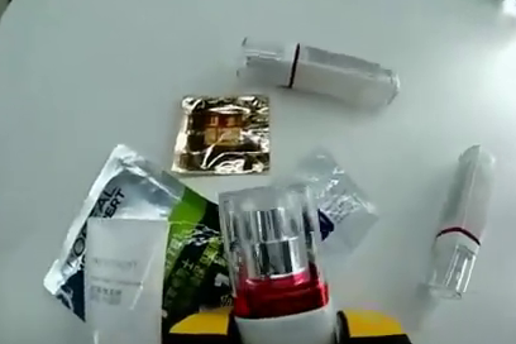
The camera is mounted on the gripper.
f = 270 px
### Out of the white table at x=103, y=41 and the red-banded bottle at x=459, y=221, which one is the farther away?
The white table.

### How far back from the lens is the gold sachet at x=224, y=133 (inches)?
7.0 in.

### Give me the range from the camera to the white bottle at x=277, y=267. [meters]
0.092 m.

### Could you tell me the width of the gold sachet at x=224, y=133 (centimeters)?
6.5 cm.

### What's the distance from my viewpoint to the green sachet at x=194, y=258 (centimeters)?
14.6 cm.

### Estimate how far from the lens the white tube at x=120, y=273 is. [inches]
5.0 in.

